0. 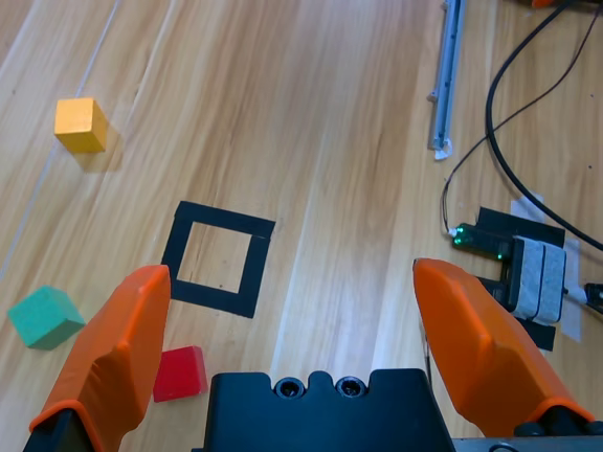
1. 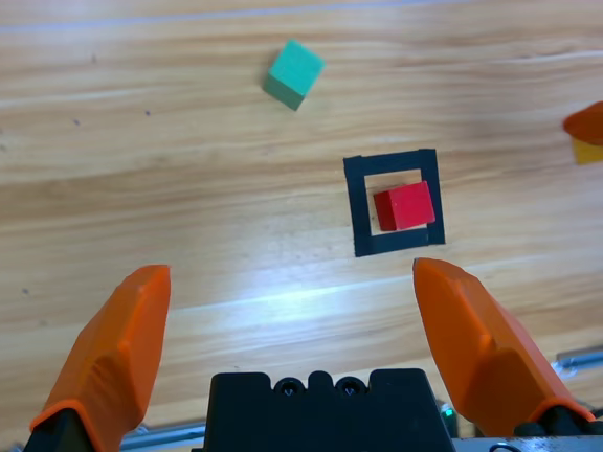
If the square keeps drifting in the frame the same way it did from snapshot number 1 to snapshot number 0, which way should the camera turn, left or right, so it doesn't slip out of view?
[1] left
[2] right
[1] left
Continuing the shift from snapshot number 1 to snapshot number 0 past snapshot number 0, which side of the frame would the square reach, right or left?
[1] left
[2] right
[1] left
